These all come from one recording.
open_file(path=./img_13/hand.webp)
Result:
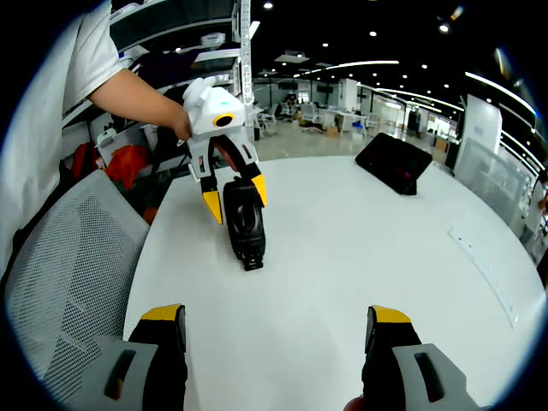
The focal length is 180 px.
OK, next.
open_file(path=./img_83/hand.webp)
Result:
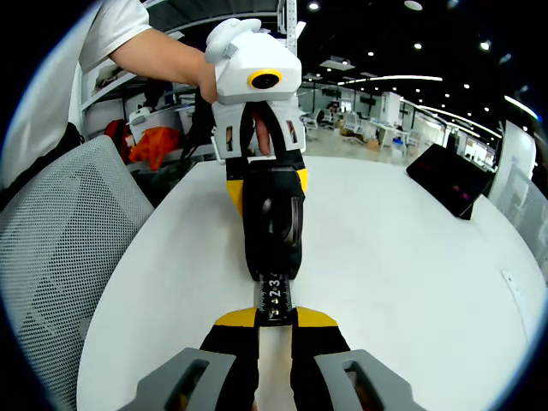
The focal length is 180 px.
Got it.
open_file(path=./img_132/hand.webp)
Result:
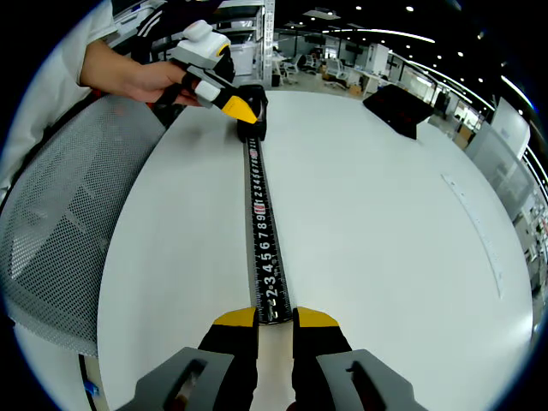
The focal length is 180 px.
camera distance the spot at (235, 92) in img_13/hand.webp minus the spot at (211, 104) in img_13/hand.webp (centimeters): 97.2
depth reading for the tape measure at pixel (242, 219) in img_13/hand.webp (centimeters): 21.3
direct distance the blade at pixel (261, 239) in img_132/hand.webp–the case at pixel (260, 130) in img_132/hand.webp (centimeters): 17.7
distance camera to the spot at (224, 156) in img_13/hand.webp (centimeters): 27.1
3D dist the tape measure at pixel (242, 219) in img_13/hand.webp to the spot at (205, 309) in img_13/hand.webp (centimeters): 11.5
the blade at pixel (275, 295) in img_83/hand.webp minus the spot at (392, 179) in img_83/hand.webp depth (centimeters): -24.1
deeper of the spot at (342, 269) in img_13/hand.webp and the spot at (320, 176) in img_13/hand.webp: spot at (320, 176) in img_13/hand.webp
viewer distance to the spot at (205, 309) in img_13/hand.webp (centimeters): 17.4
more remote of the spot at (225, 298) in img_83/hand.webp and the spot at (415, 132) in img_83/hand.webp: spot at (415, 132) in img_83/hand.webp
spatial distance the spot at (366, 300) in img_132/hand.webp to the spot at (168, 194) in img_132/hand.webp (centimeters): 24.2
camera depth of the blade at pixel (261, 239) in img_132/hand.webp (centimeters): 15.0
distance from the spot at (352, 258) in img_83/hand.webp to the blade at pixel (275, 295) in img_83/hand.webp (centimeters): 9.4
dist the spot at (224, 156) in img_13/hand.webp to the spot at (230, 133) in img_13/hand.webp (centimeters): 4.2
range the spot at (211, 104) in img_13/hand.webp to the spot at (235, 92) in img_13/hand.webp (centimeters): 131.6
